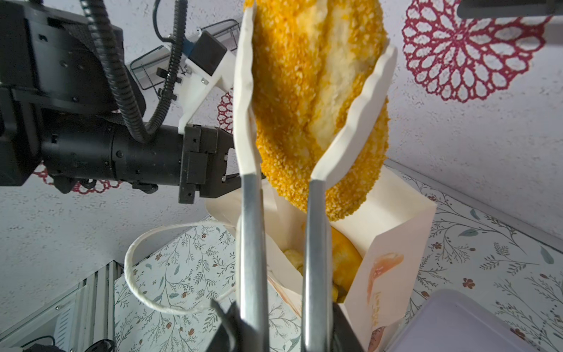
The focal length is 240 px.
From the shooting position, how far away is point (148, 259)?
2.019ft

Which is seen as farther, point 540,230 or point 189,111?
point 540,230

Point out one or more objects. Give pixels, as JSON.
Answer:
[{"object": "paper bag", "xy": [400, 223]}]

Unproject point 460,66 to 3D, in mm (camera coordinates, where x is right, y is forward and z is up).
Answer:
(308, 403, 176)

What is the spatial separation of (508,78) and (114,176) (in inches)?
21.01

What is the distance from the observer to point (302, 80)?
11.2 centimetres

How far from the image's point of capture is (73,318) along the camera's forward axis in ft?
1.797

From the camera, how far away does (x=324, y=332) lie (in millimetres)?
70

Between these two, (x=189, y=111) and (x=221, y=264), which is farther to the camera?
(x=221, y=264)

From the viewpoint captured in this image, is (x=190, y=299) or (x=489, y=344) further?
(x=190, y=299)

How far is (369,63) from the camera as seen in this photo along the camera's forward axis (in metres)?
0.109

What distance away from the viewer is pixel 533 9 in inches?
9.09

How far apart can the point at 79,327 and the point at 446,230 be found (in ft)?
2.612

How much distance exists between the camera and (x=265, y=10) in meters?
0.113

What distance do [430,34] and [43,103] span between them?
0.531m

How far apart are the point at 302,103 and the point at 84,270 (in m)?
0.775

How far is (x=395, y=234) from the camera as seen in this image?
0.615 feet

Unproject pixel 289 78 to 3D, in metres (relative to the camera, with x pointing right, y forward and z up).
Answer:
(0.004, 0.115, 0.044)
